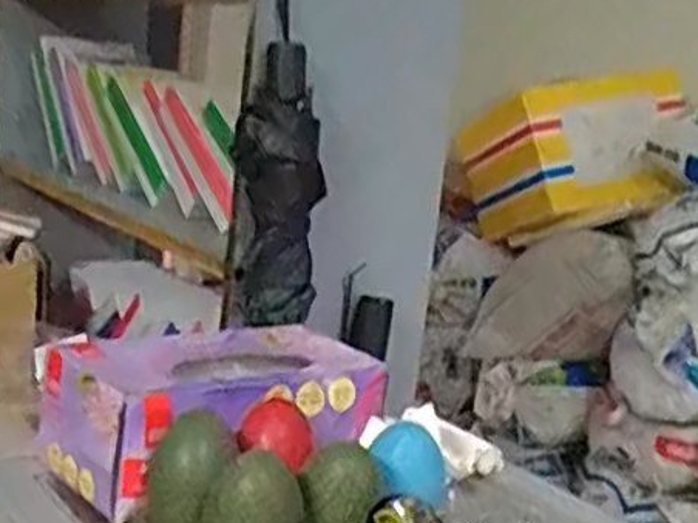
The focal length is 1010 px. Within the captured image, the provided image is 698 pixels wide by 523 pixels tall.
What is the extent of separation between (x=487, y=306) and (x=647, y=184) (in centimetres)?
48.3

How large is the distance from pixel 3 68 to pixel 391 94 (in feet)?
2.300

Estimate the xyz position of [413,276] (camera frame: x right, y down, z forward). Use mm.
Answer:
(65, 16, 1020)

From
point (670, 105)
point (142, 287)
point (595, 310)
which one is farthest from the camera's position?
point (670, 105)

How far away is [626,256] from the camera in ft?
7.492

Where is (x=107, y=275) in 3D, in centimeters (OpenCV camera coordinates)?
(-31.4, 1.8, 130.5)

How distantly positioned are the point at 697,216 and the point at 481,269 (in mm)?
675

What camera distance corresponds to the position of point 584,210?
8.265 feet

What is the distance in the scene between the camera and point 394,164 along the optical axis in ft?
3.059

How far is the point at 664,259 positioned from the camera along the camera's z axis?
2.189 m

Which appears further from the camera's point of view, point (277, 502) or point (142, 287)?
point (142, 287)

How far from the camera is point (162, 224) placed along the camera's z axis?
1.178 m

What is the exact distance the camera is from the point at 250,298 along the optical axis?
2.973 feet

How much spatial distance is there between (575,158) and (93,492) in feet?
6.428

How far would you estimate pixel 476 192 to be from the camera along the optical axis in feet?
8.630

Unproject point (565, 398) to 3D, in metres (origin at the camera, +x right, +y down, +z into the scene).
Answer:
(0.520, 0.330, 2.422)

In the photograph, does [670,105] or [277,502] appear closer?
[277,502]

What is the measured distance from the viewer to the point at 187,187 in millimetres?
1132

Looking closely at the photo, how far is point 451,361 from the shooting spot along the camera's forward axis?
8.592ft

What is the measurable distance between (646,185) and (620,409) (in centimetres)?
54.1

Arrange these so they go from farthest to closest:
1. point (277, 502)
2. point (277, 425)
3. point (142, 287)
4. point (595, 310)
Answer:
point (595, 310) > point (142, 287) > point (277, 425) > point (277, 502)

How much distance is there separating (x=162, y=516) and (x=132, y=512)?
1.12 inches

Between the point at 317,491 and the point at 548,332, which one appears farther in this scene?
the point at 548,332
